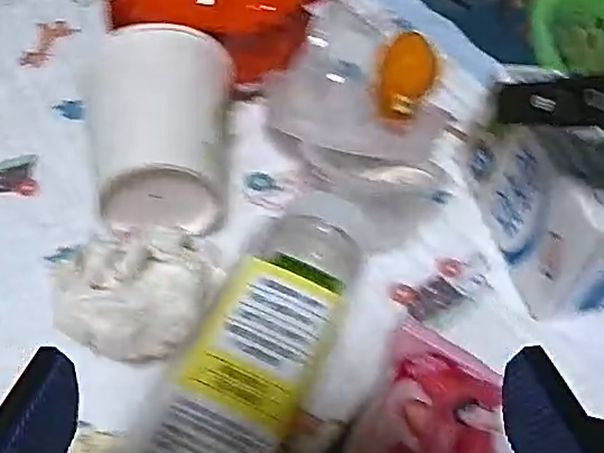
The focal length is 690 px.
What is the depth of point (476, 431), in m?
0.232
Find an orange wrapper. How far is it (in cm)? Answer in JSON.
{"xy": [232, 16], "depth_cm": 32.5}
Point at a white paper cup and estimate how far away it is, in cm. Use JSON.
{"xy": [159, 122], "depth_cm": 28.4}
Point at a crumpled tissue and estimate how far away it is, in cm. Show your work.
Position in the image: (131, 302)
Endpoints: (138, 235), (140, 363)
Span in pixels = sqrt((140 - 138)^2 + (363 - 235)^2) = 128 px
Physical span ≈ 4.6 cm
Depth = focal length * physical span / span in pixels = 690 * 4.6 / 128 = 24.8 cm
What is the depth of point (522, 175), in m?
0.301
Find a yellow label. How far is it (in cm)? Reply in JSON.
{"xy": [243, 380], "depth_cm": 20.4}
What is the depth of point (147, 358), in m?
0.263
